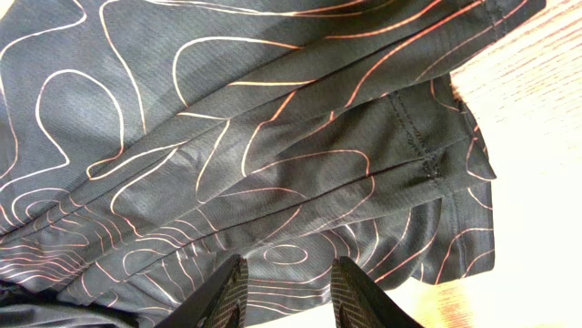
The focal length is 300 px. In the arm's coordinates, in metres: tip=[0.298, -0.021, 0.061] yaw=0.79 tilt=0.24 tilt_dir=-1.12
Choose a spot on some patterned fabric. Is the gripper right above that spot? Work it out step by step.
Patterned fabric: pixel (249, 128)
Going straight down, the gripper lands at: (299, 159)
Error right in the picture ≈ -0.023 m
Error up in the picture ≈ 0.016 m
Picture right, in the arm's axes = (cos(yaw), sin(yaw)) = (cos(0.79), sin(0.79)) = (0.704, 0.710)
Picture up, in the arm's axes = (-sin(yaw), cos(yaw)) = (-0.710, 0.704)
Move = error right × picture right + error up × picture up = -0.023 × (0.704, 0.710) + 0.016 × (-0.710, 0.704) = (-0.028, -0.005) m
New position = tip + move = (0.298, -0.021) + (-0.028, -0.005) = (0.270, -0.026) m
Length of the move = √((-0.028)² + (-0.005)²) = 0.028 m
Lined up (within 0.02 m)? 0.028 ≥ 0.02, so no
